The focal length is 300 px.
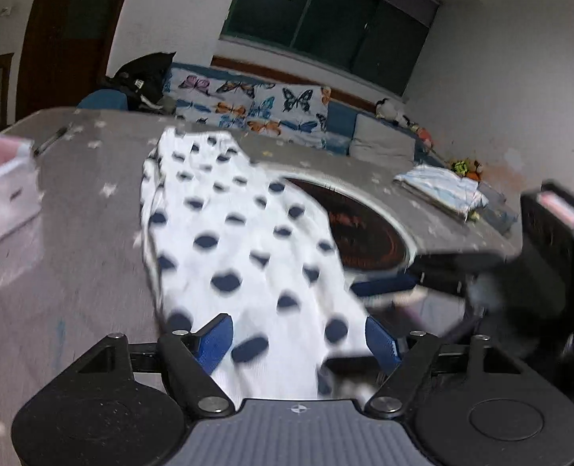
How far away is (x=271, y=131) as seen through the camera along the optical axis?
183.9 cm

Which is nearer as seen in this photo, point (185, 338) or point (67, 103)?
point (185, 338)

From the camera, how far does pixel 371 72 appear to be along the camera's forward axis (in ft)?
8.780

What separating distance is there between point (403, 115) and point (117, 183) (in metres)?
2.503

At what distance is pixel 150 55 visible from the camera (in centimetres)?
150.0

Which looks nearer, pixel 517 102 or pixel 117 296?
pixel 117 296

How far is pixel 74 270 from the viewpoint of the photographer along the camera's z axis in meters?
0.178

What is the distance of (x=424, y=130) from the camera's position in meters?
2.369

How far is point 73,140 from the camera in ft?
1.164

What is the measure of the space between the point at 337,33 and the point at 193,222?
9.578ft

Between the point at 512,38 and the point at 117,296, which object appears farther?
the point at 512,38

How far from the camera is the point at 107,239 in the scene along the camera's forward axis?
218mm

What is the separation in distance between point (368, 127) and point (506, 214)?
3.898ft

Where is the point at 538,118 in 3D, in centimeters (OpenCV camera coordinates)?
(173.8, -84.1, 140.9)

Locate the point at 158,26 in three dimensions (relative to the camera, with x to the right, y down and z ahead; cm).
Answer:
(-88.6, -141.0, 151.8)

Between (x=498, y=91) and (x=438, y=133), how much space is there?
2.471 feet

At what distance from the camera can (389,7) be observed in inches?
88.52

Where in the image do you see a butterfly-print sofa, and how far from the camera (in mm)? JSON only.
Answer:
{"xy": [258, 104], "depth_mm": 1791}

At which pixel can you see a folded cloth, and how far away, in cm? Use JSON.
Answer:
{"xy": [441, 187], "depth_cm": 63.0}
